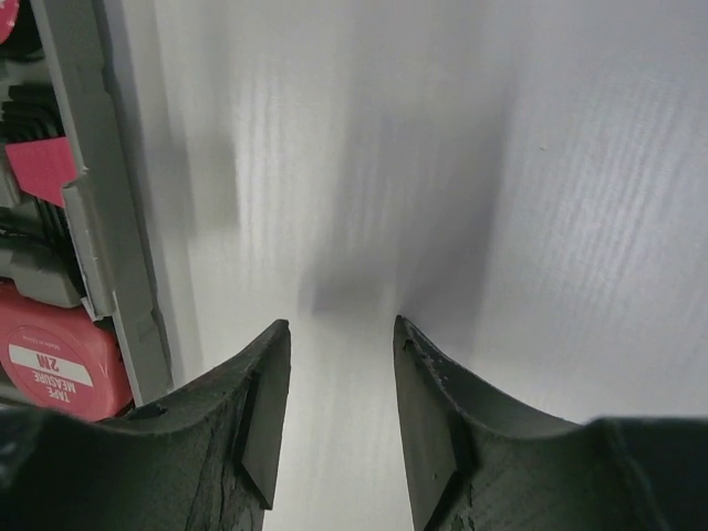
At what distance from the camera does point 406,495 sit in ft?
0.62

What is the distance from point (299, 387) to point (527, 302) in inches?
3.77

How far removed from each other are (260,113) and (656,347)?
0.14 meters

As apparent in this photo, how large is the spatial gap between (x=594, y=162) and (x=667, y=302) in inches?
1.89

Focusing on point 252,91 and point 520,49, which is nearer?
point 520,49

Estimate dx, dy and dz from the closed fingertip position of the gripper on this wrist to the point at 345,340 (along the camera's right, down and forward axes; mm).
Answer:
(1, 8, 15)

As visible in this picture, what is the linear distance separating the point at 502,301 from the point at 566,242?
2.7 centimetres

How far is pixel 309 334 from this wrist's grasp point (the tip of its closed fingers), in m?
0.02

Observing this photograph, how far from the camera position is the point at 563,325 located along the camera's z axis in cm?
13.8

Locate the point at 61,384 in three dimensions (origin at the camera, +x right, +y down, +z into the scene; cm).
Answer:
(-13.1, 5.3, 19.4)

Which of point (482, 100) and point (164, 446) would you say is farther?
point (482, 100)

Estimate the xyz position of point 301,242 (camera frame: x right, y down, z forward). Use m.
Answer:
(-0.018, -0.008, 0.151)

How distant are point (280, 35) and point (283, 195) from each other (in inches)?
1.85

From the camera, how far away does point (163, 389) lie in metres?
0.19

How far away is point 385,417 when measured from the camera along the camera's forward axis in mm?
174

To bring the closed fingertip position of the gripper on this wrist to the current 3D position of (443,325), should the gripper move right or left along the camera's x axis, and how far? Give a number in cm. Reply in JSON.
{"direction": "right", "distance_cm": 3.4}

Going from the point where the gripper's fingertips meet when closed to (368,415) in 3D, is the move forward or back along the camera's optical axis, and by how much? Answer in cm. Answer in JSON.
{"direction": "forward", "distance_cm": 2.7}

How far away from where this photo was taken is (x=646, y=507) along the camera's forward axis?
0.104 ft

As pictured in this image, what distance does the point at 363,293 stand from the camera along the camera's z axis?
0.502 ft

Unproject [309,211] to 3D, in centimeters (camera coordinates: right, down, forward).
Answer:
(-1.5, -1.8, 14.6)

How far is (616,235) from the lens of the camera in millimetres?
123

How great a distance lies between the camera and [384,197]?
137 mm

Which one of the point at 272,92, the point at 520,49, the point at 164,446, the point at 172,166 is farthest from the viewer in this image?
the point at 172,166

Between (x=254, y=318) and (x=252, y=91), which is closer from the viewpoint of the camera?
(x=252, y=91)

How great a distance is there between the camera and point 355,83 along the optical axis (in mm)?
125

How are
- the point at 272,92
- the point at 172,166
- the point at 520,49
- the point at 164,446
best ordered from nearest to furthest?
the point at 164,446 → the point at 520,49 → the point at 272,92 → the point at 172,166

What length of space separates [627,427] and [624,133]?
0.335 feet
